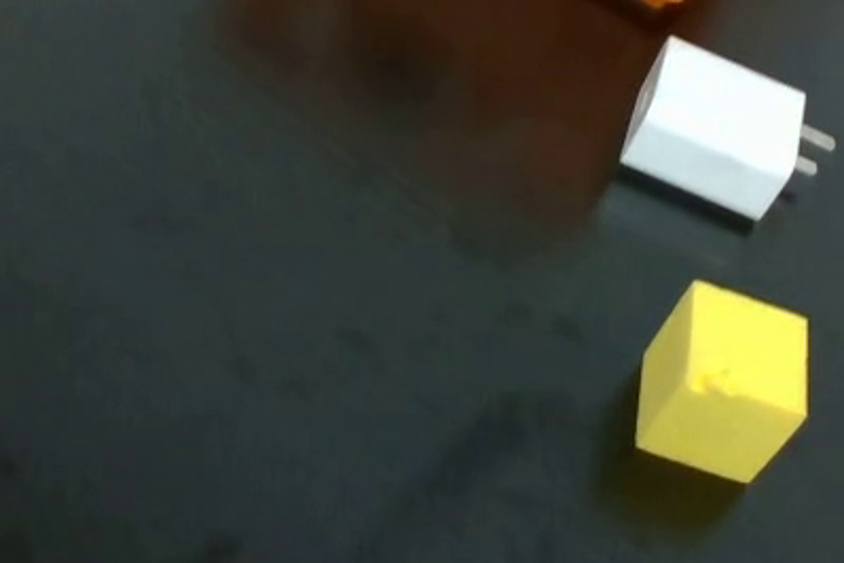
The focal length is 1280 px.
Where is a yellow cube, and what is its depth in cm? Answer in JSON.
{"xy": [724, 377], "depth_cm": 34.0}
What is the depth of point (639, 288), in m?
0.402
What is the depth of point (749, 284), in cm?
42.1
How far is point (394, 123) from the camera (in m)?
0.410
